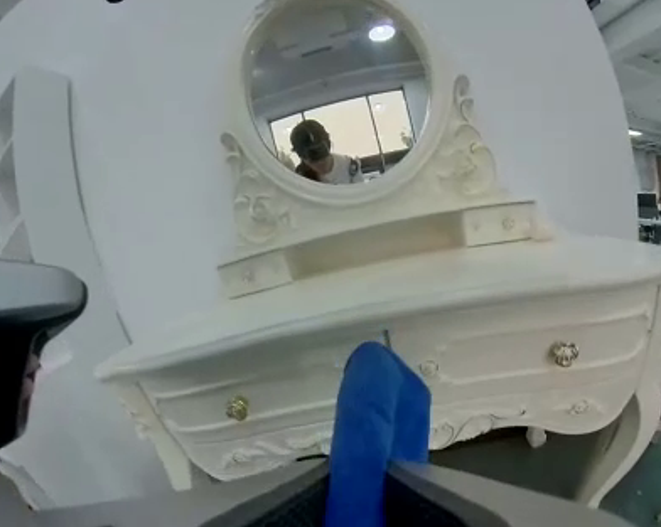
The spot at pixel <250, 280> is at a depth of 57.2 centimetres.
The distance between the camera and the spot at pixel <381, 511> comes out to 6.5 centimetres.
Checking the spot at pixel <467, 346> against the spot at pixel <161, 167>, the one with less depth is the spot at pixel <467, 346>.
